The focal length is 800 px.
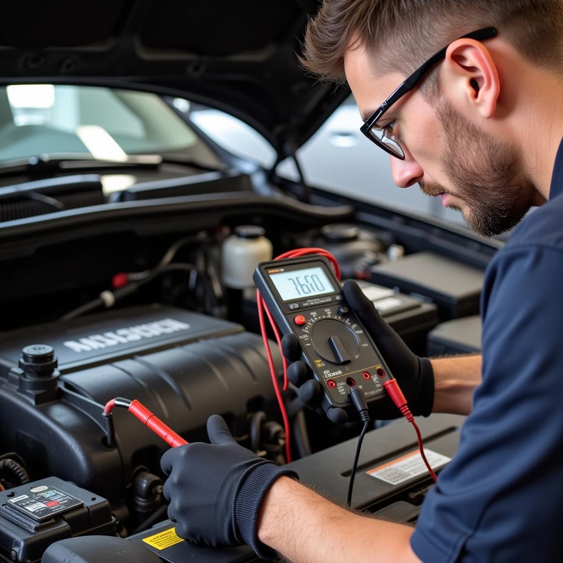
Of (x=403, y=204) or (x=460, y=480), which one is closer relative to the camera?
(x=460, y=480)

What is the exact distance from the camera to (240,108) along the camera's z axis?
2111mm

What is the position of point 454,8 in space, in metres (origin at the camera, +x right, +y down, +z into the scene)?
(0.20, -0.31, 0.92)

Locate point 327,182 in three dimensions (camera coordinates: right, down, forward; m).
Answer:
(0.33, -0.72, 5.79)

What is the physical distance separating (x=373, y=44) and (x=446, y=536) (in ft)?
1.94

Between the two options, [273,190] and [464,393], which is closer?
[464,393]

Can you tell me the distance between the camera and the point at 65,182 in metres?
1.77

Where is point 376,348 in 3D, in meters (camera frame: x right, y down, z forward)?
(0.14, 0.10, 1.20)

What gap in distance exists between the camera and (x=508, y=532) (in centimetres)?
69

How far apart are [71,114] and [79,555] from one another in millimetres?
1513

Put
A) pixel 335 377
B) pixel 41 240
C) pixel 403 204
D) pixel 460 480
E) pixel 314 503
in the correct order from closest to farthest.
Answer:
pixel 460 480, pixel 314 503, pixel 335 377, pixel 41 240, pixel 403 204

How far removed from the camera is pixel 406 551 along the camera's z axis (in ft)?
2.52

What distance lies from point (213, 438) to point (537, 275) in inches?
19.6

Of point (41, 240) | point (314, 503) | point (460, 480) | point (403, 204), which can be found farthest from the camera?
point (403, 204)

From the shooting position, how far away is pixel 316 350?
1128mm

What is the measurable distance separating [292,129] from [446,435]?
43.5 inches

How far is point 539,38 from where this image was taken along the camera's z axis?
891 millimetres

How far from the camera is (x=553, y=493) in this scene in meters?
0.69

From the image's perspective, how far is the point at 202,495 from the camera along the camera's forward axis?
939mm

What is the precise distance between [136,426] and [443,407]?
0.48m

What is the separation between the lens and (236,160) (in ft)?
7.97

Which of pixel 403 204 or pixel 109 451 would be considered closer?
pixel 109 451

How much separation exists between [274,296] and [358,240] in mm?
983
